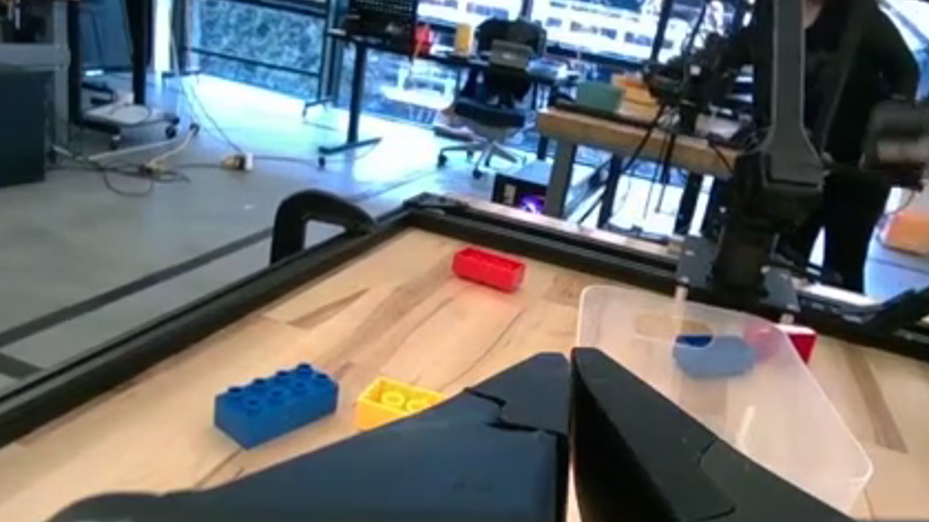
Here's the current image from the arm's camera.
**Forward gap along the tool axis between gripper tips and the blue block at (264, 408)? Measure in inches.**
The forward distance from the fingertips along the approach axis to the blue block at (264, 408) is 10.0in.

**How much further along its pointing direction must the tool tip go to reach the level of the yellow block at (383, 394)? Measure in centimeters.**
Counting only the direction the gripper points, the yellow block at (383, 394) is ahead of the jaw tips by 28.6cm.

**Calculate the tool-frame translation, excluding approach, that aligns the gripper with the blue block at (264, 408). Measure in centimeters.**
Aligning the claw with the blue block at (264, 408) in the end effector's frame takes 14.5cm left and 16.3cm down.

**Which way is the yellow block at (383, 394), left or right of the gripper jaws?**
To reach the yellow block at (383, 394), the hand has to go left.

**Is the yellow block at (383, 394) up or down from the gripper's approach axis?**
To aim directly at the yellow block at (383, 394), the end effector must shift, in its own frame, down.

